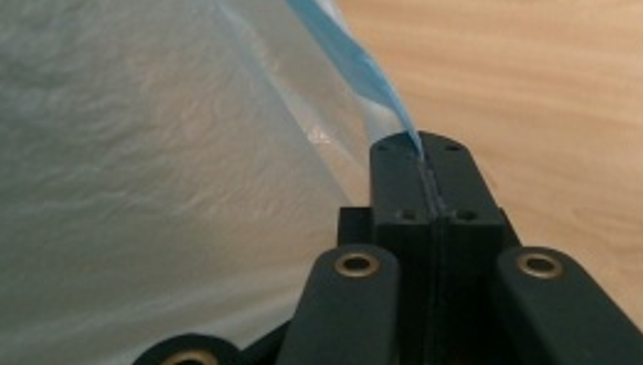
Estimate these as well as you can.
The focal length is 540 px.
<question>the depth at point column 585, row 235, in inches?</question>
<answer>It's roughly 9.0 in from the lens.</answer>
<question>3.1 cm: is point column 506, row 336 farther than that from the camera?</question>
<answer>yes</answer>
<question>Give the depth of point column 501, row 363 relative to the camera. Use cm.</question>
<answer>It's roughly 7.3 cm from the lens.</answer>
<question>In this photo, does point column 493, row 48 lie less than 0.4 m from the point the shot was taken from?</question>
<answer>yes</answer>
